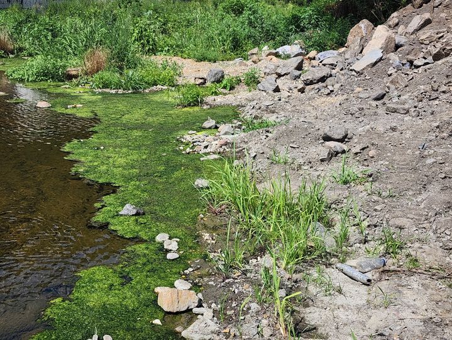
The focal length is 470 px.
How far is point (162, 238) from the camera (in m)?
3.979
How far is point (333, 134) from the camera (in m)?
5.234
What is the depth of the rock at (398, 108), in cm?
568.8
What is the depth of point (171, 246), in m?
3.861
